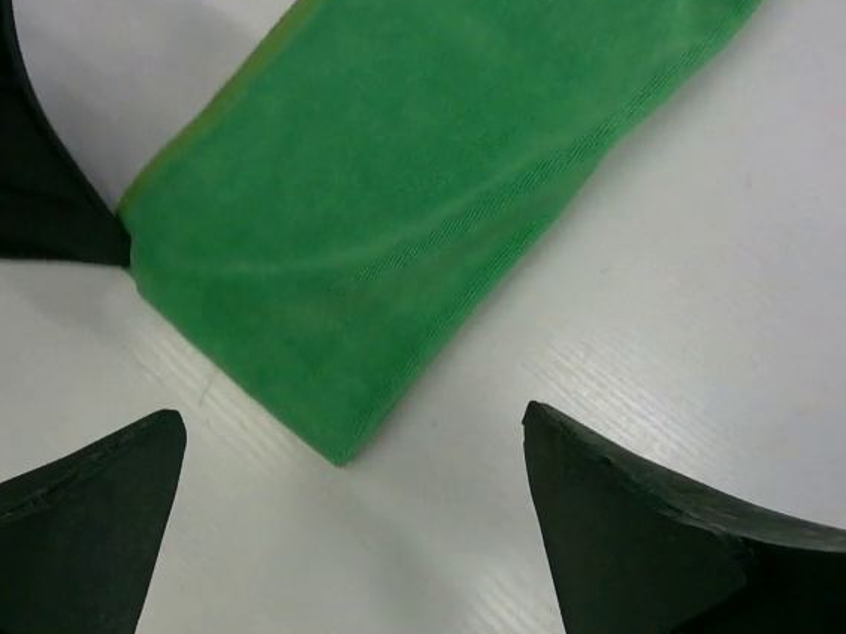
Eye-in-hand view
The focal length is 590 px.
The distance separating the green towel at (410, 126) from the fingertips is 5.9 in.
